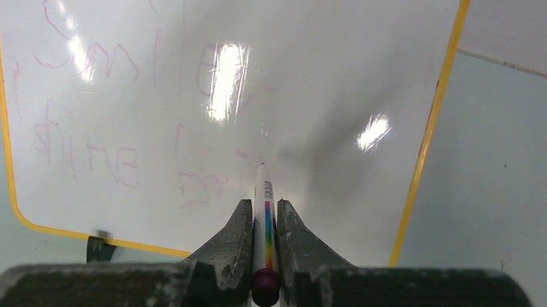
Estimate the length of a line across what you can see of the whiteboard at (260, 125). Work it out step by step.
Actual size ~ 34.8 cm
Edge pixels: (2, 125), (425, 125)
Size in the image = 425 - 2 = 423 px
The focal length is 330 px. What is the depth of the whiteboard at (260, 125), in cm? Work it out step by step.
Depth = focal length * actual size / size in the image = 330 * 34.8 / 423 = 27.1 cm
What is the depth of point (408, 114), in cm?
24.7
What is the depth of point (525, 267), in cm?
32.5
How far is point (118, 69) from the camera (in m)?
0.257
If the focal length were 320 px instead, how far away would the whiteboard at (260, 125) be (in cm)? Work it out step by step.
Depth = focal length * actual size / size in the image = 320 * 34.8 / 423 = 26.3 cm
